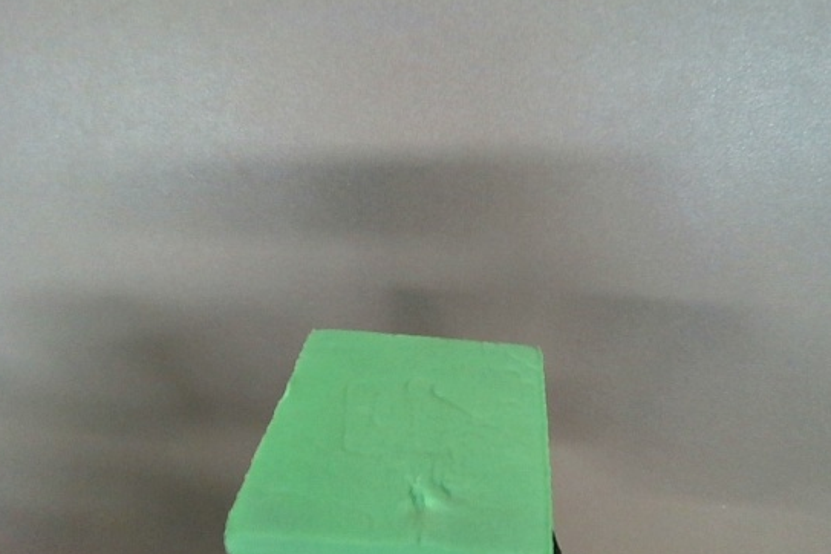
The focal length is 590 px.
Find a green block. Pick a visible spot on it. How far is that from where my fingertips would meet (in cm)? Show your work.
Where the fingertips would meet: at (410, 522), depth ≈ 16.4 cm
Green block: at (389, 533), depth ≈ 10.6 cm
Ahead = object depth - fingertip depth = 10.6 - 16.4 = -5.8 cm
Right of the fingertips ≈ 0.0 cm
Down from the fingertips ≈ -1.9 cm
Total distance = sqrt(ahead^2 + right^2 + down^2) = sqrt((-5.8)^2 + 0.0^2 + (-1.9)^2) = 6.1 cm
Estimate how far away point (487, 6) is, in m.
0.212
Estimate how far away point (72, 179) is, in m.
0.269
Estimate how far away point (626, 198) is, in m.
0.219
